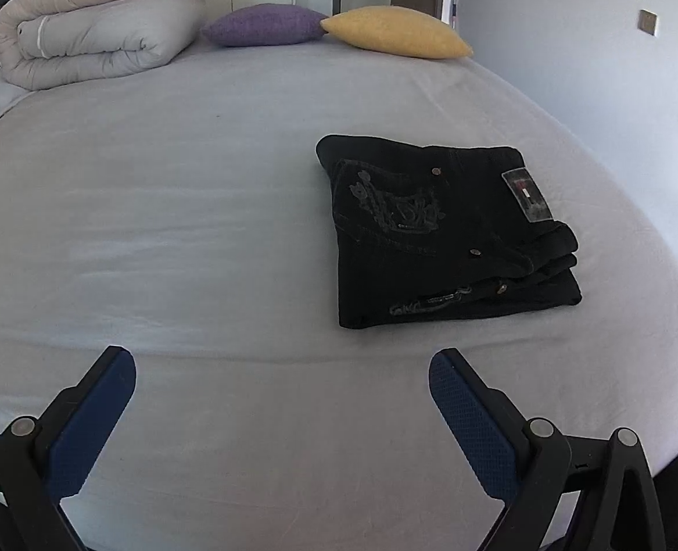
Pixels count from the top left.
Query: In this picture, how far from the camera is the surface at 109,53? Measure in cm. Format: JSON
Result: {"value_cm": 67.7}
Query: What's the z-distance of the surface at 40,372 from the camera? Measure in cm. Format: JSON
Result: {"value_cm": 20.8}
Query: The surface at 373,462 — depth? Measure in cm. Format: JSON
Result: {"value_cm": 20.6}
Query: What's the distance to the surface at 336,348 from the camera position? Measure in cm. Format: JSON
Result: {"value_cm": 26.1}
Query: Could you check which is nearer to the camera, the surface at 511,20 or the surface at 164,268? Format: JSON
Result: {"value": "surface at 164,268"}
